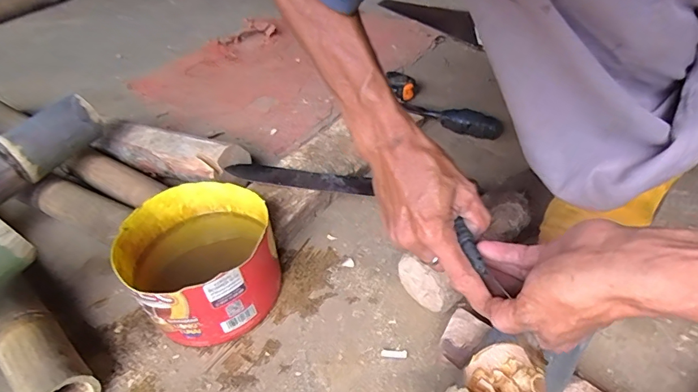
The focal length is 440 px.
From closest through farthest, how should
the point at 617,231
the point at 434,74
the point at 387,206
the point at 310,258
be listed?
the point at 617,231 < the point at 387,206 < the point at 310,258 < the point at 434,74

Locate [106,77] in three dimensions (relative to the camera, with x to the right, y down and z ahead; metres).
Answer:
(-0.577, -0.281, 1.049)

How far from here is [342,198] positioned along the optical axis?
1.977ft

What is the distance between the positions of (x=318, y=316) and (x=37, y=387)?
254 millimetres

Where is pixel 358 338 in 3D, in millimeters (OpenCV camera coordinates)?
(10, 143, 445)

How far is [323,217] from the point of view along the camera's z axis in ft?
1.916

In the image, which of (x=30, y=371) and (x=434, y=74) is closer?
(x=30, y=371)

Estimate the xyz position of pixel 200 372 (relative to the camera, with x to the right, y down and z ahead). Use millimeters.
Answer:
(-147, 174, 436)

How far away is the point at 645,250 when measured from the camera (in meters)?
0.227

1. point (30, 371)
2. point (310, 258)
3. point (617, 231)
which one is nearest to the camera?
point (617, 231)

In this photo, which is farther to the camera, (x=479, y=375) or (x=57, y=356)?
(x=57, y=356)

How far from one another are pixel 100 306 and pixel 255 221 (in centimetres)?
20.2

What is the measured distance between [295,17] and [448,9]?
79.5 cm

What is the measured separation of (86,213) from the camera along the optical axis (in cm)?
57.3

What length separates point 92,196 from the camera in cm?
58.2

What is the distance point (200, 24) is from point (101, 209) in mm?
932

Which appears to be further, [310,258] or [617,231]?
[310,258]

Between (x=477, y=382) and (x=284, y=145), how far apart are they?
1.600ft

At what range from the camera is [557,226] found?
0.407 metres

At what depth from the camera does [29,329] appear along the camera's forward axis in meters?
0.425

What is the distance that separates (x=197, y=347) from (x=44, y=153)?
1.154 feet

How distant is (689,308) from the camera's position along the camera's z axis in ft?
0.681

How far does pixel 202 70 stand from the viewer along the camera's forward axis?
94.7 centimetres
